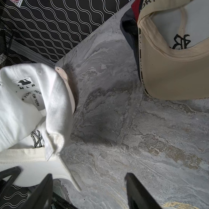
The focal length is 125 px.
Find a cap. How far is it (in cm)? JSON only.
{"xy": [19, 116], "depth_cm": 21.6}
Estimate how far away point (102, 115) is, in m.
0.455
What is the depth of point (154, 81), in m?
0.255
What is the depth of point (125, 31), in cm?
34.4
